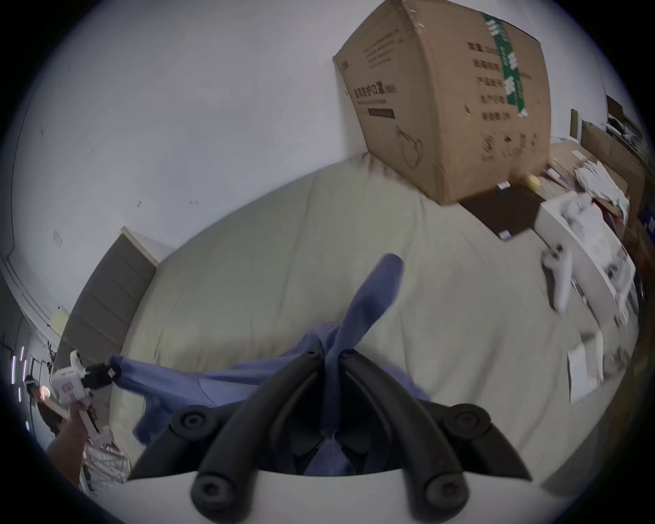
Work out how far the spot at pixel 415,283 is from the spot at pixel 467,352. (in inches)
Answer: 5.6 in
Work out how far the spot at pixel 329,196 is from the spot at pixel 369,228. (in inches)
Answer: 9.5 in
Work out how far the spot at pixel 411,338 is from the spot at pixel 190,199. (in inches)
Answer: 44.1 in
